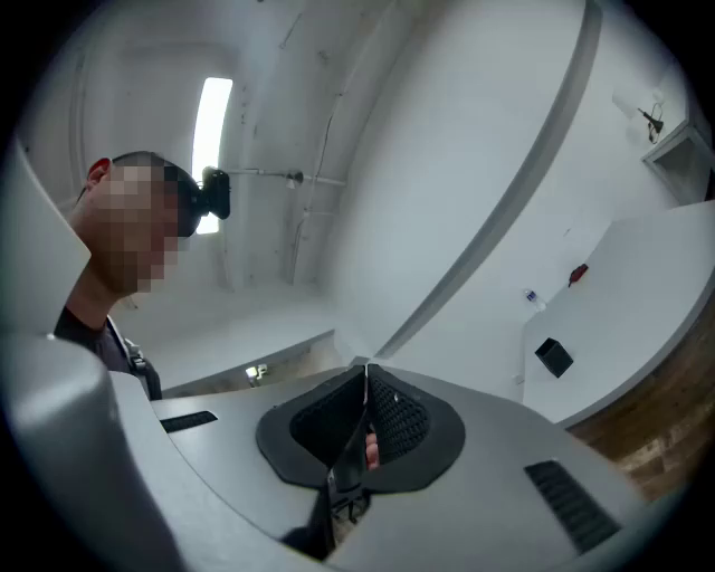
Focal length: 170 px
Give me the range from the camera to pixel (441, 137).
(A) 42.1 cm (B) 85.8 cm (C) 122.4 cm (D) 60.1 cm
(B) 85.8 cm
Give me the direct distance from pixel (362, 345) to pixel (496, 222).
(A) 292.6 cm (B) 169.3 cm
(B) 169.3 cm
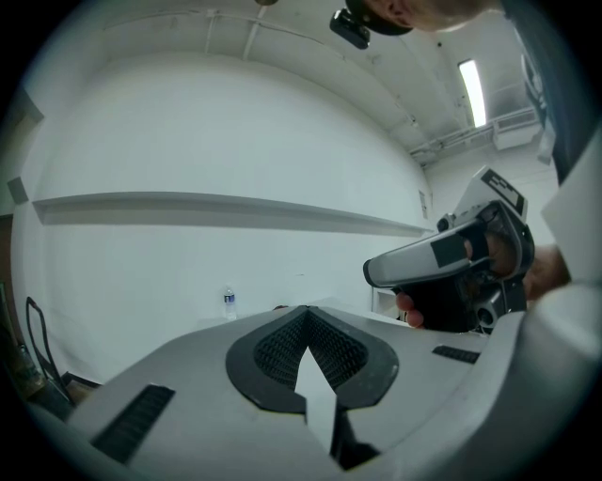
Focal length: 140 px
Give me the range from the camera to pixel (205, 283).
(A) 35.3 cm (B) 66.2 cm (C) 124.2 cm
(B) 66.2 cm
Give me the direct distance from pixel (394, 246) to pixel (274, 211).
(A) 153.3 cm (B) 301.5 cm (C) 77.9 cm
(A) 153.3 cm
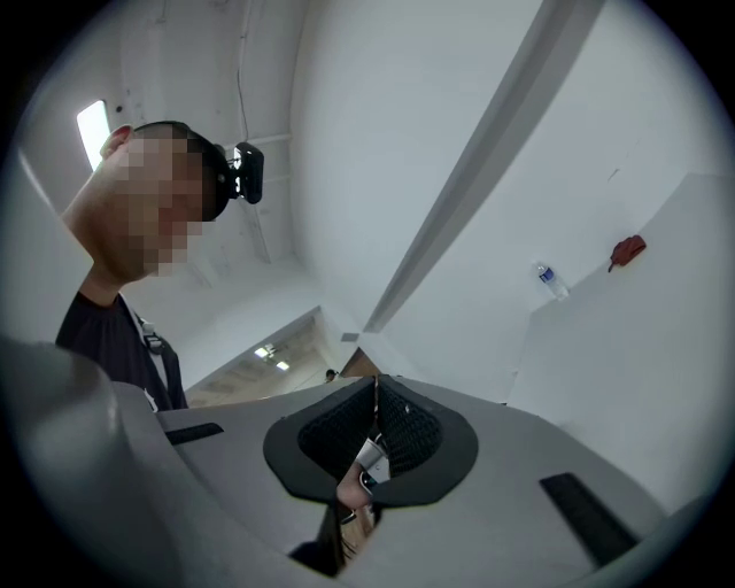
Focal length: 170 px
Give me the range from the camera to pixel (241, 249).
(A) 81.2 cm (B) 170.8 cm
(B) 170.8 cm
Give me the direct distance from pixel (430, 268) to pixel (316, 249).
(A) 109.8 cm (B) 218.4 cm
(A) 109.8 cm
